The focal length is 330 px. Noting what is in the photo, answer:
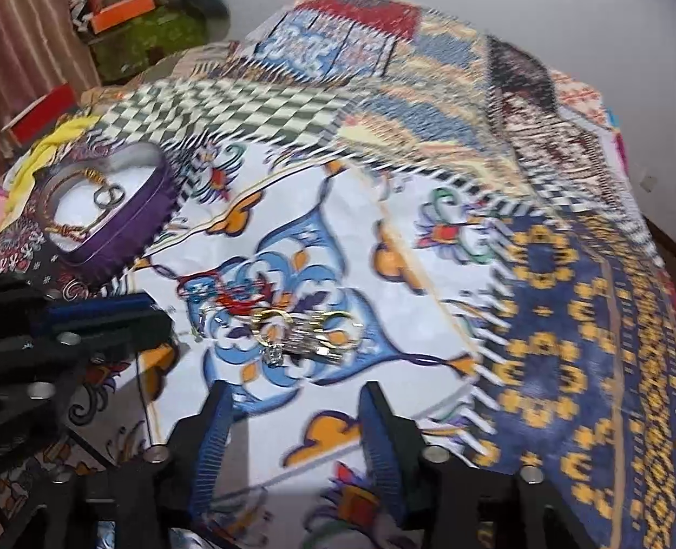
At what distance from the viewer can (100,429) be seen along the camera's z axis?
113 millimetres

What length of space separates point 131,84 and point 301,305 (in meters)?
1.167

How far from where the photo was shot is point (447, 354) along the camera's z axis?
0.456 feet

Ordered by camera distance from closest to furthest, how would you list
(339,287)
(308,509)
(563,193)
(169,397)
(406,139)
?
(308,509) < (169,397) < (339,287) < (406,139) < (563,193)

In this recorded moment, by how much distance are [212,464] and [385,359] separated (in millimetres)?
87

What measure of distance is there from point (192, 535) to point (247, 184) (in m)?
0.180

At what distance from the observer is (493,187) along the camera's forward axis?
188 millimetres

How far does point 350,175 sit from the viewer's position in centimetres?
18.2

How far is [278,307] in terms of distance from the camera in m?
0.161

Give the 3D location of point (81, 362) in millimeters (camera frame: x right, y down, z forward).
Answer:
(-83, 27, 83)

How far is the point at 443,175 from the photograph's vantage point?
0.184 metres

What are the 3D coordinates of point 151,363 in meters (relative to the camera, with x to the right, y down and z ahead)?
(-0.088, 0.041, 0.137)

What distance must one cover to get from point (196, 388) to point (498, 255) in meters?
0.163

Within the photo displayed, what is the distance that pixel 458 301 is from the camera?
15.4 cm

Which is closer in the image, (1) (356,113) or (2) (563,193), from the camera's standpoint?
(1) (356,113)

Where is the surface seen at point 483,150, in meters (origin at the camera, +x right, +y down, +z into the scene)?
(0.132, -0.112, 0.265)

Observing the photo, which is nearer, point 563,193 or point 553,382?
point 553,382

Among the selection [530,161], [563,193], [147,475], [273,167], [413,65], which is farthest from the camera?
[413,65]

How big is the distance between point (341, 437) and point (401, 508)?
5.9 centimetres

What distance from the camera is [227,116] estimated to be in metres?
0.223

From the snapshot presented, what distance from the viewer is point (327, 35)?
48.6 cm

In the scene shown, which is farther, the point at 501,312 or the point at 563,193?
the point at 563,193
